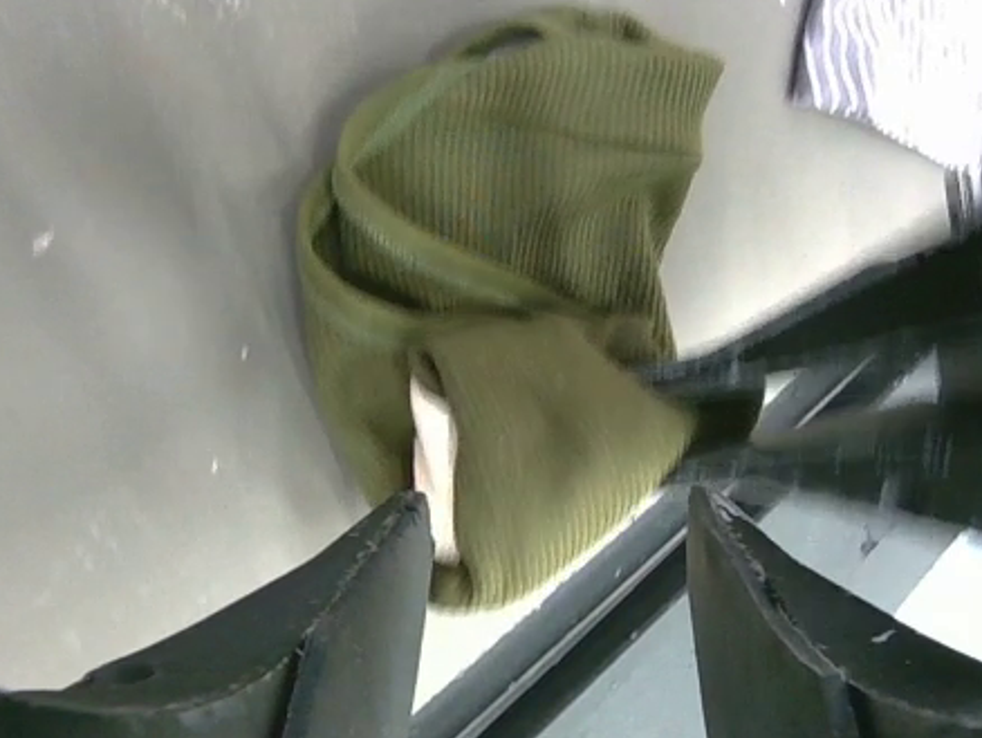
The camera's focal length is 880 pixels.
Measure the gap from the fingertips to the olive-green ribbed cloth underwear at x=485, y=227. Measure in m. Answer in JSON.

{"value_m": 0.068}

